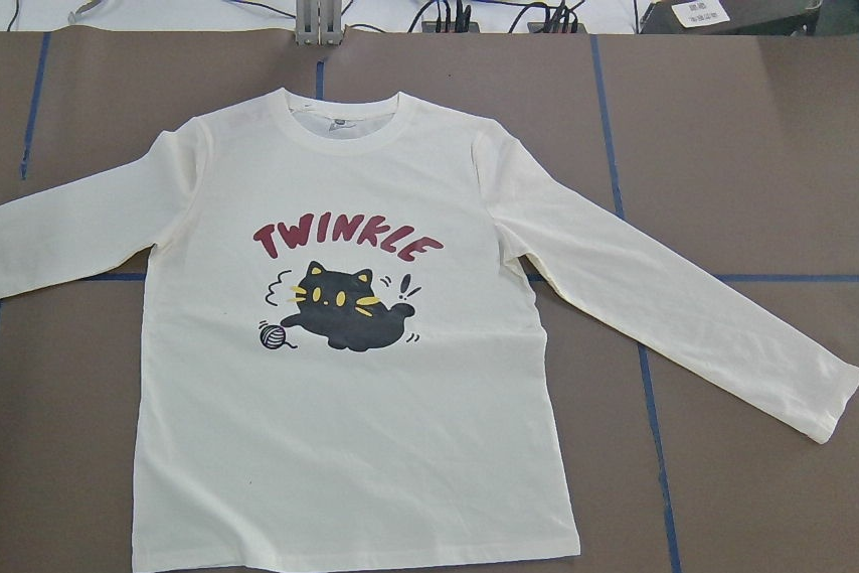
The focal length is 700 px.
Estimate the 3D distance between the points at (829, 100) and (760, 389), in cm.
47.7
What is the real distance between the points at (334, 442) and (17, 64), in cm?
72.5
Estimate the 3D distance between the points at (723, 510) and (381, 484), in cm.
38.8
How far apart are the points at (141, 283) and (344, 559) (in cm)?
42.4
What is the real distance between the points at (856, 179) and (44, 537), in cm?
114.4
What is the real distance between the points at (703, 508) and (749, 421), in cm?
12.6
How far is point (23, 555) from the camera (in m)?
0.771
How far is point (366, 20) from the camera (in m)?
1.180
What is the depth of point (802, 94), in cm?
101.6
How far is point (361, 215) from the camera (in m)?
0.932
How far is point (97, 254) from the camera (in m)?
0.898
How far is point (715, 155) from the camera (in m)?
0.975
